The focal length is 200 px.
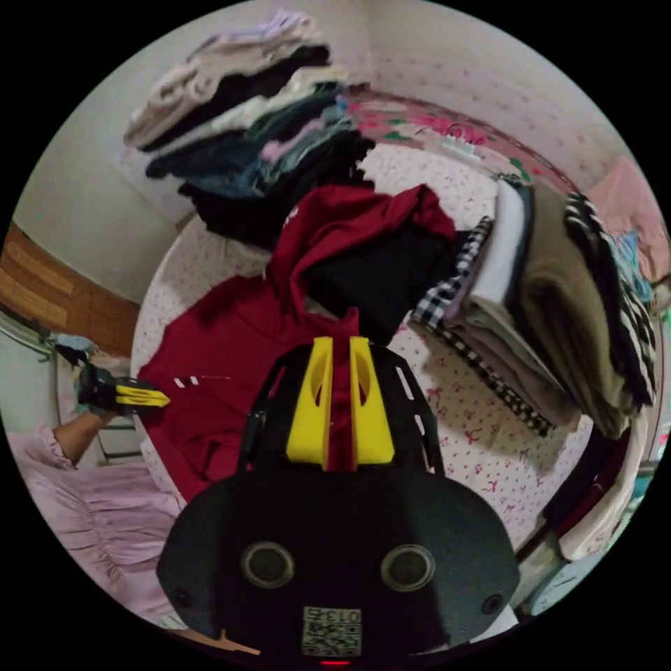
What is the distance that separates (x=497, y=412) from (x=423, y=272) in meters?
0.298

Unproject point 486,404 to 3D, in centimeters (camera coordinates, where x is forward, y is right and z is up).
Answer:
(28.9, 27.8, -11.6)

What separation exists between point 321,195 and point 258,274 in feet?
0.767

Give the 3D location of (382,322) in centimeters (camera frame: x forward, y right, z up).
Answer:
(29.7, 7.1, 3.0)

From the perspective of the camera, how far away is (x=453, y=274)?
0.991ft

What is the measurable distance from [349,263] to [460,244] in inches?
9.46

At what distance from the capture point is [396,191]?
1.407 ft

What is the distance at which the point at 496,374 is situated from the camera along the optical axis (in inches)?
10.51

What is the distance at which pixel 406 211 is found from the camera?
0.302m

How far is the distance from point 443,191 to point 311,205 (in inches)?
16.55

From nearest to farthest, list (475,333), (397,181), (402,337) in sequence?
(475,333)
(402,337)
(397,181)

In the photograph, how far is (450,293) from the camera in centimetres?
29.6

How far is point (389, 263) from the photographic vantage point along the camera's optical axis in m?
0.315

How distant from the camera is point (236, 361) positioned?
374mm

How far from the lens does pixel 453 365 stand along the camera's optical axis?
317mm

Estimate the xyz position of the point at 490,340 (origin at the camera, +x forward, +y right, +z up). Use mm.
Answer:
(231, 221, 3)

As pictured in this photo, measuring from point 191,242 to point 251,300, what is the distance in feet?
1.411

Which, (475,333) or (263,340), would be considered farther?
(263,340)

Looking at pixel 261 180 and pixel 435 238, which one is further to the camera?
pixel 435 238

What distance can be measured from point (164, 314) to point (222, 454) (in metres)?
0.451

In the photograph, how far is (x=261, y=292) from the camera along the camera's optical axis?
39.2 centimetres

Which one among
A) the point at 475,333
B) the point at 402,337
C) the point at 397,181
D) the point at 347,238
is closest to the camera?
the point at 475,333

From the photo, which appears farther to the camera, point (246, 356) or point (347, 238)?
point (246, 356)
